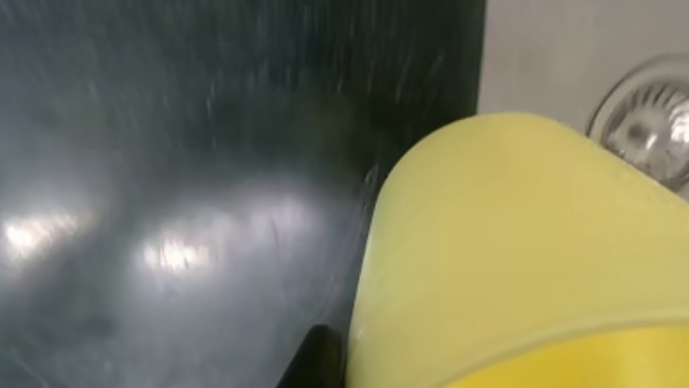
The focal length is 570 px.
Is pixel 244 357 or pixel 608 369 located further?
pixel 244 357

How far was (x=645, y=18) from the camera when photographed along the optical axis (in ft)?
0.58

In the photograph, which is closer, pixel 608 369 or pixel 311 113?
pixel 608 369

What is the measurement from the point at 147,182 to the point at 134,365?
0.06 m

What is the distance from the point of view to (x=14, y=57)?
14.5 centimetres

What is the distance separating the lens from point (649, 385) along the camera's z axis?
0.329ft

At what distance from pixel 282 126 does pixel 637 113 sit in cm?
11.4

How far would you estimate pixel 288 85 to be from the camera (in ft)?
0.53

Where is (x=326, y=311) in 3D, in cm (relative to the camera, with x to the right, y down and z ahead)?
(-0.6, 3.8, 18.6)

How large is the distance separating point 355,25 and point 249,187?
0.06m

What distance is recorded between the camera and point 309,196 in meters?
0.17

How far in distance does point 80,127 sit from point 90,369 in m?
0.08

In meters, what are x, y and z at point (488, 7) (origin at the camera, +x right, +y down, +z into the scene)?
(0.042, -0.054, 0.166)

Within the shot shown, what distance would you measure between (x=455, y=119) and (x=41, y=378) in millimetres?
150

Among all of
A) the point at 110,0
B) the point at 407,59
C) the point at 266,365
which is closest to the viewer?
the point at 110,0

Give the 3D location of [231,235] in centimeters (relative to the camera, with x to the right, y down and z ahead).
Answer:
(-3.4, 1.2, 17.1)

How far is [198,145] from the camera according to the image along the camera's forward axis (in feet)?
0.53

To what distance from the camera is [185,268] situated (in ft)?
0.56

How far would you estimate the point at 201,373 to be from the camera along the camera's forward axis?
0.601 ft

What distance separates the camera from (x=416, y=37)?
0.539ft

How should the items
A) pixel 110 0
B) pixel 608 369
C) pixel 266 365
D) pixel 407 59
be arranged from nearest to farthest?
pixel 608 369 < pixel 110 0 < pixel 407 59 < pixel 266 365

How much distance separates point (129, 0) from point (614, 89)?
14.7cm

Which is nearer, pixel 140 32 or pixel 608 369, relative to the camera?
pixel 608 369
